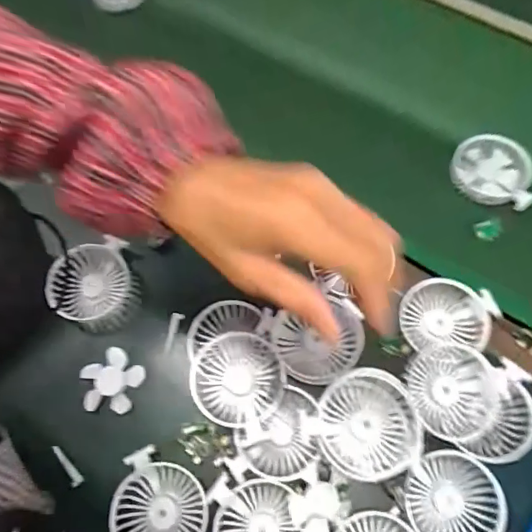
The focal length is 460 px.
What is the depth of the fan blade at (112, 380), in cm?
50.8
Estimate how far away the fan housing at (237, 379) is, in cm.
46.5
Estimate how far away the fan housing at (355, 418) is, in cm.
43.4
